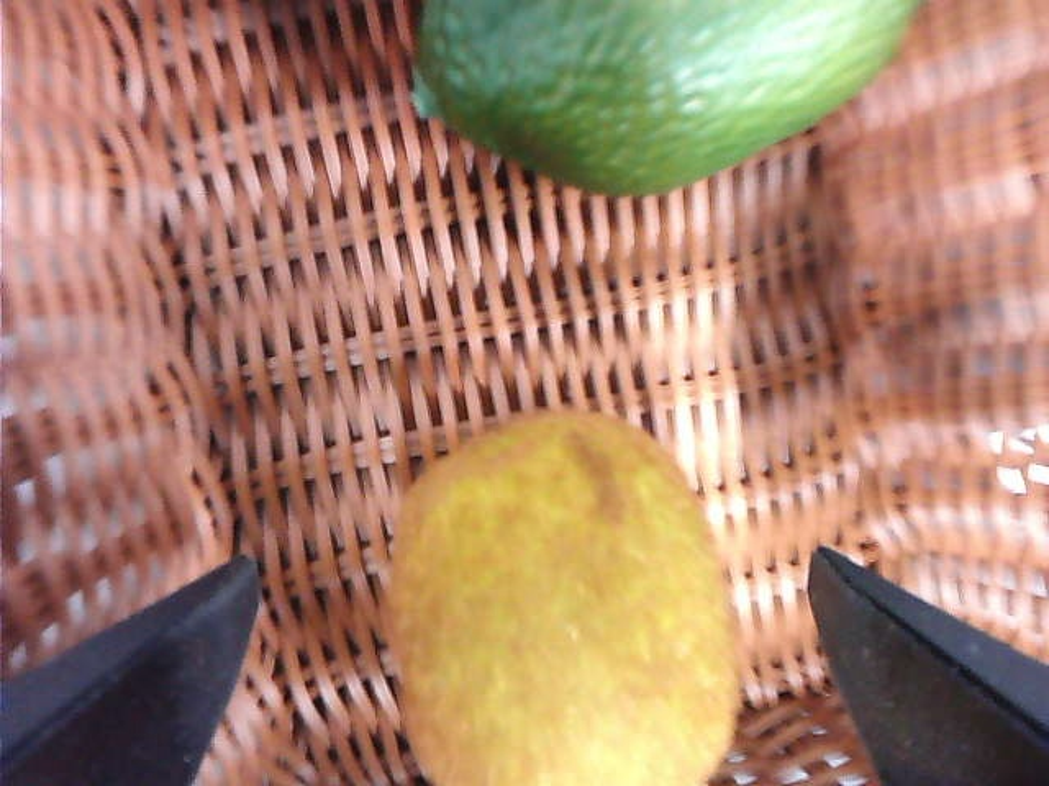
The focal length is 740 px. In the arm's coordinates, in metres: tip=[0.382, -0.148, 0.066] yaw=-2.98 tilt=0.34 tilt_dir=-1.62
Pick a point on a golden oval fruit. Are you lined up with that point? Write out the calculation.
Golden oval fruit: pixel (566, 608)
Where the gripper would land: (542, 572)
Offset right in the image: about 0.002 m
Offset up in the image: about 0.000 m
Image right, in the arm's axes = (cos(yaw), sin(yaw)) = (cos(-2.98), sin(-2.98)) = (-0.987, -0.161)
Image up, in the arm's axes = (-sin(yaw), cos(yaw)) = (0.161, -0.987)
Move = offset right * image right + offset up * image up = 0.002 * (-0.987, -0.161) + 0.000 * (0.161, -0.987) = (-0.002, 0.000) m
Goal = tip + move = (0.382, -0.148) + (-0.002, 0.000) = (0.380, -0.148) m
Distance to move = sqrt((-0.002)^2 + 0.000^2) = 0.002 m
Lined up (within 0.02 m)? 0.002 < 0.02, so yes
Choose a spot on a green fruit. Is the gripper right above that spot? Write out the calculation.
Green fruit: pixel (656, 84)
Where the gripper would land: (542, 572)
Offset right in the image: about 0.014 m
Offset up in the image: about 0.074 m
Image right, in the arm's axes = (cos(yaw), sin(yaw)) = (cos(-2.98), sin(-2.98)) = (-0.987, -0.161)
Image up, in the arm's axes = (-sin(yaw), cos(yaw)) = (0.161, -0.987)
Move = offset right * image right + offset up * image up = 0.014 * (-0.987, -0.161) + 0.074 * (0.161, -0.987) = (-0.002, -0.075) m
Goal = tip + move = (0.382, -0.148) + (-0.002, -0.075) = (0.380, -0.223) m
Distance to move = sqrt((-0.002)^2 + (-0.075)^2) = 0.075 m
Lined up (within 0.02 m)? 0.075 >= 0.02, so no
